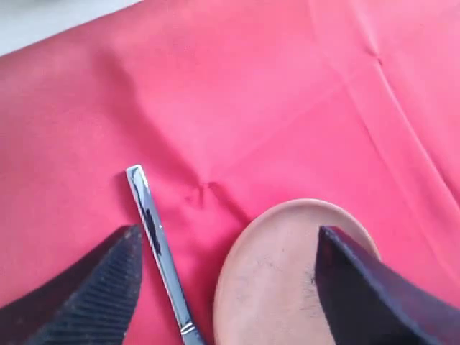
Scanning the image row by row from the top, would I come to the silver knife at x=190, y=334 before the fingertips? No.
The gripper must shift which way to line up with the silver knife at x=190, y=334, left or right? Left.
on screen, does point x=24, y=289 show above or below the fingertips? Below.
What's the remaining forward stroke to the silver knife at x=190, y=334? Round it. Roughly 3 in.
